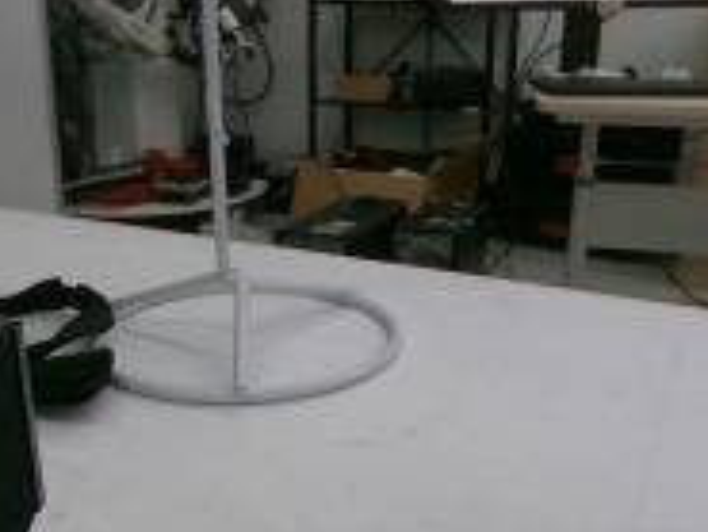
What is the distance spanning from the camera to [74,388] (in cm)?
28.5

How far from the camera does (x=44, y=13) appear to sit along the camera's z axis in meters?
2.562

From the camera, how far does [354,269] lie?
0.474 m

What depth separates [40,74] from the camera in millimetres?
2550

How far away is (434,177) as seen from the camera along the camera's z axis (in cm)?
262.8

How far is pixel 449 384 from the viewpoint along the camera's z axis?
0.328 m

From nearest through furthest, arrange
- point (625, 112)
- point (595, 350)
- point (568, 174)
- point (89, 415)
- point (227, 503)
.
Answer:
point (227, 503), point (89, 415), point (595, 350), point (625, 112), point (568, 174)

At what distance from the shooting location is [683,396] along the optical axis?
0.323 metres

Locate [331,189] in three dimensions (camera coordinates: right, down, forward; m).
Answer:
(-0.080, -0.250, 2.793)

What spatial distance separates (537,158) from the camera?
2.803 m

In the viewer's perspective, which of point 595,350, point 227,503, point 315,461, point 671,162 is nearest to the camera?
point 227,503

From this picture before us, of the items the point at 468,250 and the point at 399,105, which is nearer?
the point at 468,250

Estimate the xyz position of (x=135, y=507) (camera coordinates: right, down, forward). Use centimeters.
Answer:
(-6.5, 7.1, 23.9)

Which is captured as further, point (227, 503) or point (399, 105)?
point (399, 105)

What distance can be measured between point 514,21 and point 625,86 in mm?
1737

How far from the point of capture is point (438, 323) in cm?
39.5

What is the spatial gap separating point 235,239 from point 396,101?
0.920 m

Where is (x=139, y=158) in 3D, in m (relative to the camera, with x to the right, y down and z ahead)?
(-0.825, -0.408, 3.190)

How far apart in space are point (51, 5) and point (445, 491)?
9.494 feet

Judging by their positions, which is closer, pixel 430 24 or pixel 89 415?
pixel 89 415

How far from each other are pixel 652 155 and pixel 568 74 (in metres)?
1.039

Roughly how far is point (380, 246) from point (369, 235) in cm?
6.2

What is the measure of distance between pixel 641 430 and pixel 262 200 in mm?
3058
